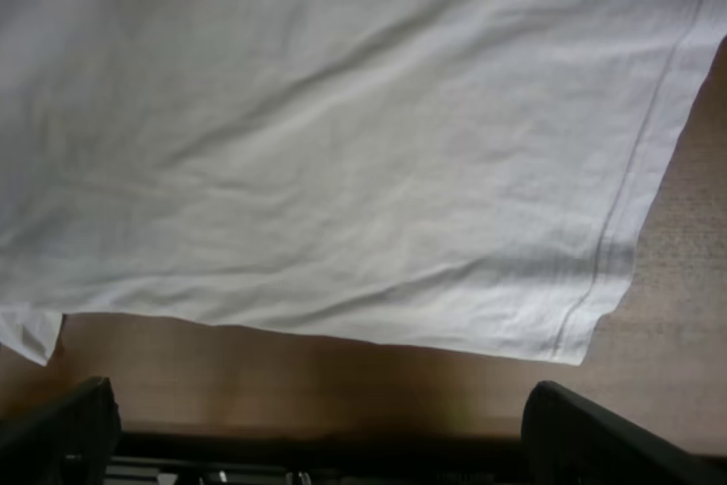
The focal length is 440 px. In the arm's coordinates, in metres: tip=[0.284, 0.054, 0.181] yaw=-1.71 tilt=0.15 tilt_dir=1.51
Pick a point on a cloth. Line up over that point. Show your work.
Cloth: at (346, 169)
Going straight down, the gripper lands at: (371, 165)
Error right in the picture ≈ -0.015 m
Error up in the picture ≈ -0.003 m
Picture right, in the arm's axes = (cos(yaw), sin(yaw)) = (cos(-1.71), sin(-1.71)) = (-0.139, -0.990)
Picture up, in the arm's axes = (-sin(yaw), cos(yaw)) = (0.990, -0.139)
Move = error right * picture right + error up * picture up = -0.015 * (-0.139, -0.990) + (-0.003) * (0.990, -0.139) = (-0.001, 0.015) m
Goal = tip + move = (0.284, 0.054) + (-0.001, 0.015) = (0.283, 0.069) m
Distance to move = sqrt((-0.001)^2 + 0.015^2) = 0.015 m
Lined up before the move (within 0.02 m)? 0.015 < 0.02, so yes
